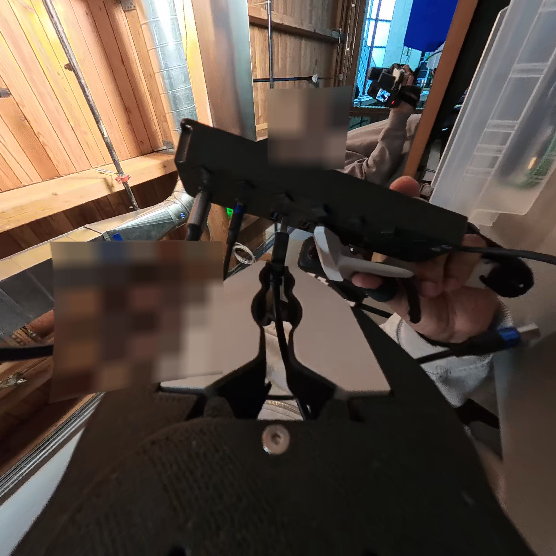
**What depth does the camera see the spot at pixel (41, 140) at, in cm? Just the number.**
178.5

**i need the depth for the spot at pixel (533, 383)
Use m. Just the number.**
0.174

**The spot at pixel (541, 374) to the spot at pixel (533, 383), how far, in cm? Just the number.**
0.8

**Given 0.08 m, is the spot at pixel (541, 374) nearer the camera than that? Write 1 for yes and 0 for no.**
0

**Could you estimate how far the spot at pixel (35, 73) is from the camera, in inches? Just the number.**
65.1

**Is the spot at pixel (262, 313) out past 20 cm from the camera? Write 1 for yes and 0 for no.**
0

